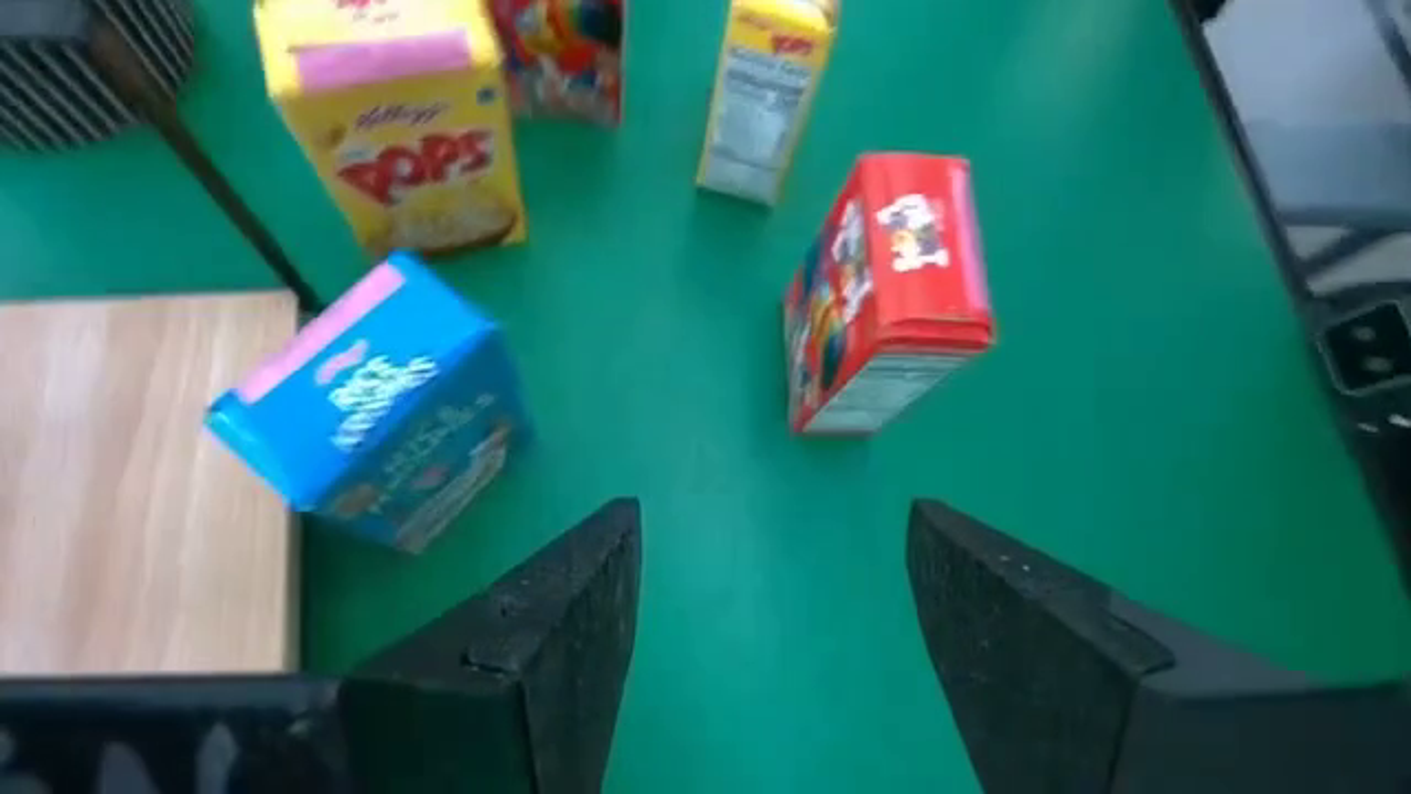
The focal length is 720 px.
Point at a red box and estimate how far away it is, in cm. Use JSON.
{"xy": [889, 320], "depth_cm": 23.4}
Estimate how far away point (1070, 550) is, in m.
0.349
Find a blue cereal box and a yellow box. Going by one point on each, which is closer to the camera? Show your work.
Blue cereal box: pixel (375, 420), depth ≈ 19.6 cm
Yellow box: pixel (384, 78), depth ≈ 23.2 cm
Depths: 19.6 < 23.2
Closer to the camera: blue cereal box
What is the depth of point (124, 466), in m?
0.252
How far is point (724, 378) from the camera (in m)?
0.348
